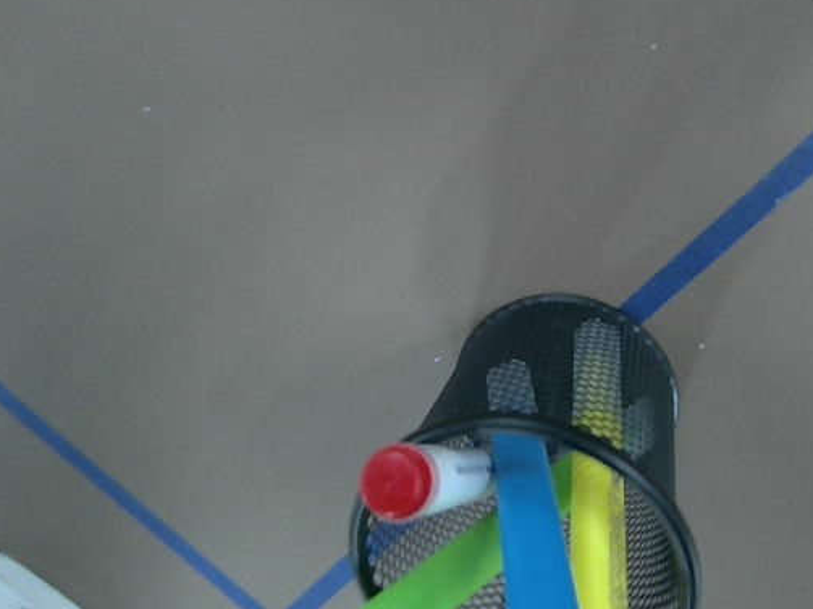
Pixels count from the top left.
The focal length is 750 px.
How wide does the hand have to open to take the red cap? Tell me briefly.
Roughly 1.6cm.

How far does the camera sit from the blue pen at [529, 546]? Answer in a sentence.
I'd estimate 16.2cm.

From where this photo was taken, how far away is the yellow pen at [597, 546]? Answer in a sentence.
The depth is 19.1cm.

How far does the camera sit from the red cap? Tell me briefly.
Somewhere near 16.3cm.

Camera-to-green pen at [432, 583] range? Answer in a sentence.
It's 16.7cm away.

